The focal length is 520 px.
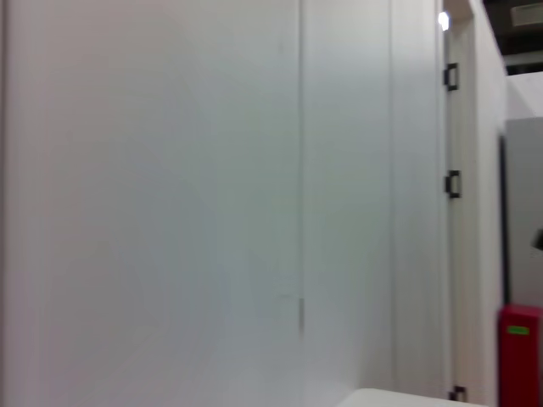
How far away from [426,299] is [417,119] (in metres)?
0.399

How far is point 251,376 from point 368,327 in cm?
34.0

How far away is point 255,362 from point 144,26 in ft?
1.174

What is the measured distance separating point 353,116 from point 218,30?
0.347 metres

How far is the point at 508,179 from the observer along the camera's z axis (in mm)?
1722

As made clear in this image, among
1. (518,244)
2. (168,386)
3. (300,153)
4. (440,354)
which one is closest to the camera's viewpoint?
(168,386)

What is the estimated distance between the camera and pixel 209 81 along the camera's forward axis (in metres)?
0.467

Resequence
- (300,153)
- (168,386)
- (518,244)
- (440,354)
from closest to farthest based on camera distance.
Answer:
(168,386) → (300,153) → (440,354) → (518,244)

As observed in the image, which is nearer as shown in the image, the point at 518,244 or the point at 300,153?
the point at 300,153

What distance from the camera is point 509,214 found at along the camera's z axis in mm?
1714

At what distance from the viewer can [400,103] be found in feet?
3.213

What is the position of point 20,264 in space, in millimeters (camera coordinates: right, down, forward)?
(-150, 36, 319)

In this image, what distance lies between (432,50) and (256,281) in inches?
33.54

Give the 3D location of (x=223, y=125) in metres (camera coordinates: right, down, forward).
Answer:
(-0.040, -0.076, 0.488)

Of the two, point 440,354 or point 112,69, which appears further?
point 440,354

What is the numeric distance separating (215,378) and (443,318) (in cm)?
90.3

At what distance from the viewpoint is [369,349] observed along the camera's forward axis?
0.845m

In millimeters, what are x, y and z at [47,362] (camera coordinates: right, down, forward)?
(-143, 103, 342)

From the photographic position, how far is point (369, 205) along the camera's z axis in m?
0.839

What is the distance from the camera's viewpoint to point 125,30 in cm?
37.7

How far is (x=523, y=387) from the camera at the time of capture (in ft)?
5.075

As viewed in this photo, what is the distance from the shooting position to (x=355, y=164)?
30.91 inches

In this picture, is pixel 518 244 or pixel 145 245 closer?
pixel 145 245
